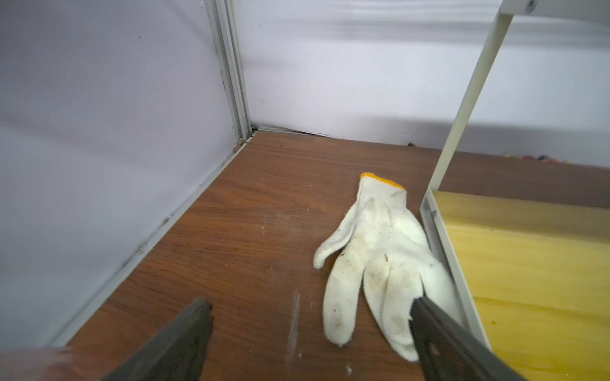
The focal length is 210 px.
**Question:** Tell me if the white glove located at (376, 257) is further right than the fingers.
**Answer:** yes

**Question:** In the direction the gripper is pointing, how far off is the white glove located at (376, 257), in inches? Round it. Digits only.
**Answer:** 4

